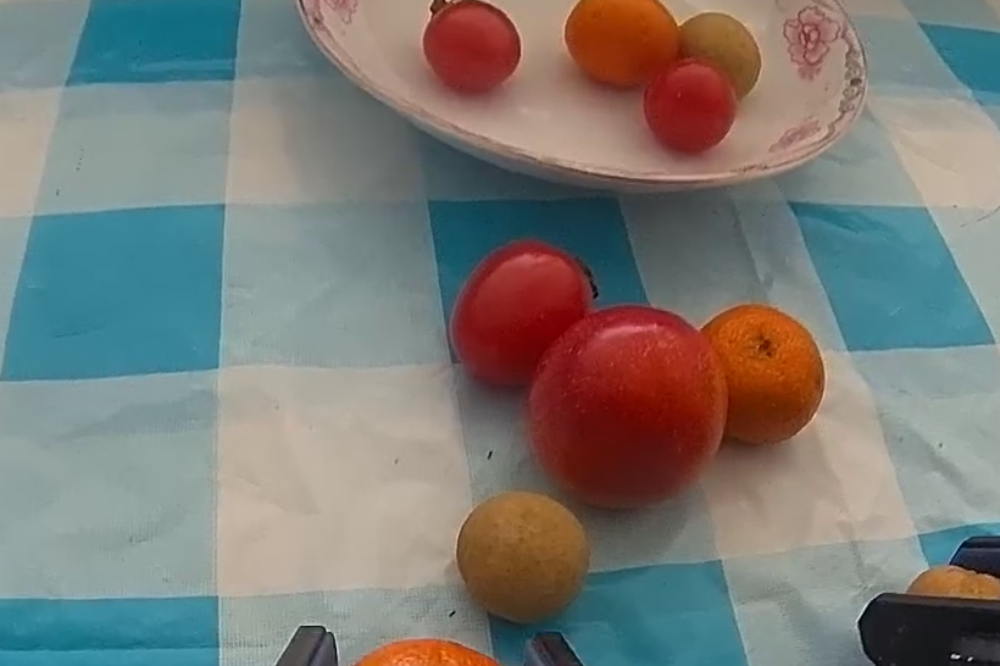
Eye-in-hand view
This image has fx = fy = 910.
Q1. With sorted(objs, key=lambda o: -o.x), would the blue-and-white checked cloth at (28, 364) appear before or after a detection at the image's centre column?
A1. After

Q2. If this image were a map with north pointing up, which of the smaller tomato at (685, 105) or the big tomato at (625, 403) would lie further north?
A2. The smaller tomato

